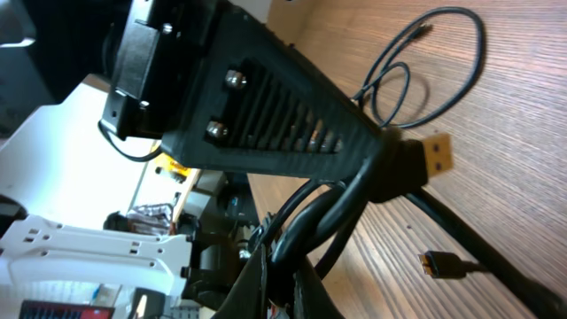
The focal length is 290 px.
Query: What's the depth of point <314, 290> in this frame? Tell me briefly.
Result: Point <314, 290> sits about 66 millimeters away.
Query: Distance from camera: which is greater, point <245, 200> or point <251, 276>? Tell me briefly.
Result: Probably point <245, 200>.
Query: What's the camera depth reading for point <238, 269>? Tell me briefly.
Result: I'd estimate 382 millimeters.
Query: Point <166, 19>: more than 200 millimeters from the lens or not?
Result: No
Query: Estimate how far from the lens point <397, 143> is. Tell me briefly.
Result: Roughly 93 millimeters.
